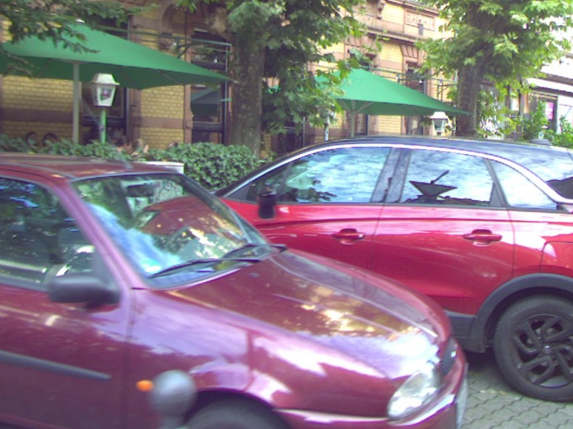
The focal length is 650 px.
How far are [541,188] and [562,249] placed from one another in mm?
380

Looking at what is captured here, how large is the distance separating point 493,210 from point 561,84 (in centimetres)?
2166

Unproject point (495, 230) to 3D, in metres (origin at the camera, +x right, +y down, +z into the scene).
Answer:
(1.33, 0.09, 4.19)

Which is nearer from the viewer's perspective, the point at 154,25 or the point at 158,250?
the point at 158,250

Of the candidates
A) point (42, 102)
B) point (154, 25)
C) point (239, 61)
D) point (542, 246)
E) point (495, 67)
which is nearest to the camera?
point (542, 246)

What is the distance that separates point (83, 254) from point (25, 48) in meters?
4.97

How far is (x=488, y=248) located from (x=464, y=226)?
0.65ft

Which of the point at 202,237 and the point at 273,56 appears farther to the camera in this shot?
the point at 273,56

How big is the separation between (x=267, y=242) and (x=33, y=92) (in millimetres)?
8427

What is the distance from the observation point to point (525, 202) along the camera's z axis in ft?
13.7

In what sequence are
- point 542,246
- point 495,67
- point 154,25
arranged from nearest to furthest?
point 542,246, point 154,25, point 495,67

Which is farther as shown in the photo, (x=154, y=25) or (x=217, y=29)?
(x=154, y=25)

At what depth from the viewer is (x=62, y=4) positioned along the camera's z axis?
6.15 meters

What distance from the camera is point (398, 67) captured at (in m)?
17.6

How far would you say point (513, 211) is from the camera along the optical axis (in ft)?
13.8

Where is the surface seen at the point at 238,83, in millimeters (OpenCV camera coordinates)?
(-778, -2056, 10485)

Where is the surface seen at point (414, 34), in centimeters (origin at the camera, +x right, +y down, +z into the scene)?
(350, -475, 1762)

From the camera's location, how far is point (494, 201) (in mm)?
4222

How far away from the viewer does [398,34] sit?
56.7 ft

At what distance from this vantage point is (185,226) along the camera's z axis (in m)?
3.64

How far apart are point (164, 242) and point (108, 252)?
0.35 metres

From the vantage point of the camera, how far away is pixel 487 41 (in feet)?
44.3

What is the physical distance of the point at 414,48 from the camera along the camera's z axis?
58.8 feet
